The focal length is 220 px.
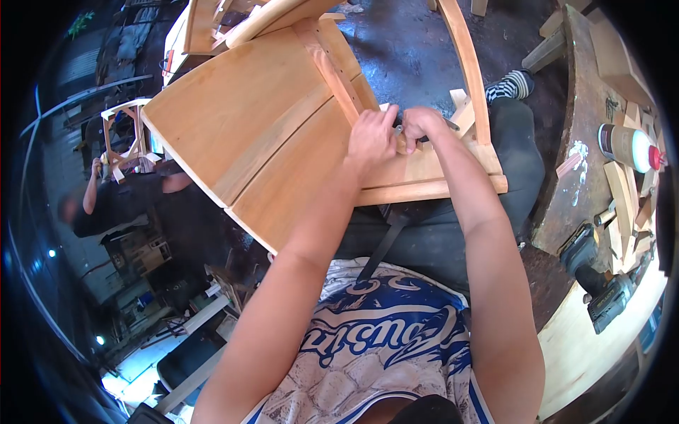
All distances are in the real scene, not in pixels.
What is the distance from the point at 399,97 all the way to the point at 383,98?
0.074 metres

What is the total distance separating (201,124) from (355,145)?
0.293 meters

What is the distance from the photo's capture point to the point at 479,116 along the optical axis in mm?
357

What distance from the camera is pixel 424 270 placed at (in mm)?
415

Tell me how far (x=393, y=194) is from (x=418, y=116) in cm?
17.4

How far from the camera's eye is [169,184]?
55.08 inches

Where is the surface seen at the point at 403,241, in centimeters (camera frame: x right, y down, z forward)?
(12.6, 4.0, 43.7)

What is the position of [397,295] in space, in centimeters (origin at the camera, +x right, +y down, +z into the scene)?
(8.8, 11.6, 32.1)

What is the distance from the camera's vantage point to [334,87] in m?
0.415

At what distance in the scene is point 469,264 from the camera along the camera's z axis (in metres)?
0.251

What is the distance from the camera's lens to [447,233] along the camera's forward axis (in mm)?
402

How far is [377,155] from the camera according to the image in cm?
41.1

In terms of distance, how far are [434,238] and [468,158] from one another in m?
0.179

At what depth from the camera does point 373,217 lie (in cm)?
53.9

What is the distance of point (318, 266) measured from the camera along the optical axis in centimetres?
29.2

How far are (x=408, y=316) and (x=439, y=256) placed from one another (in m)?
0.177

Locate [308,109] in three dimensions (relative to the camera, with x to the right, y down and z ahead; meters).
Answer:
(-0.065, -0.216, 0.374)

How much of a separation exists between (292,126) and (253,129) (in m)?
0.078
